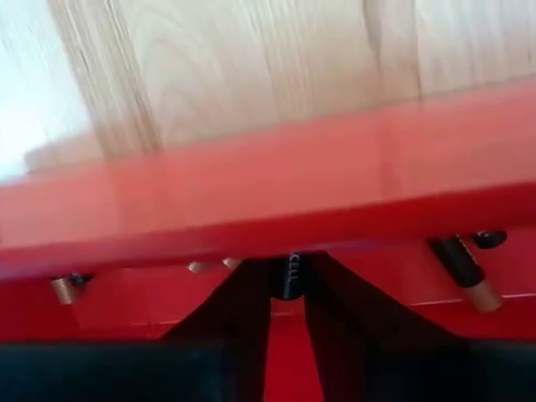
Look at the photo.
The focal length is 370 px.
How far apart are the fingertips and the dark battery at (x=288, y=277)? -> Approx. 1.2cm
